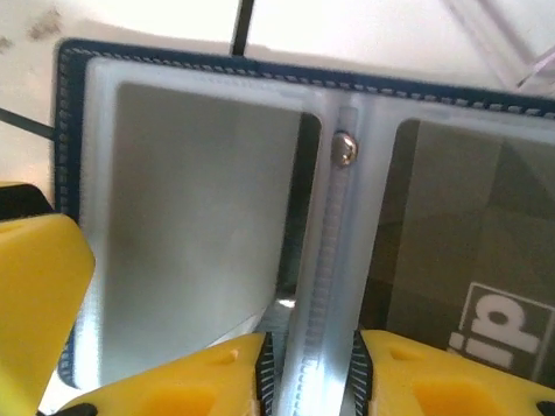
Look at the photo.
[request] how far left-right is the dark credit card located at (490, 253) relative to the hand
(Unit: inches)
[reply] right 1.3 inches
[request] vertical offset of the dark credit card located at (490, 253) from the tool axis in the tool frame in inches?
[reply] up 0.8 inches
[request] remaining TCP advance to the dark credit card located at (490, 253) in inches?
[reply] 0.2 inches
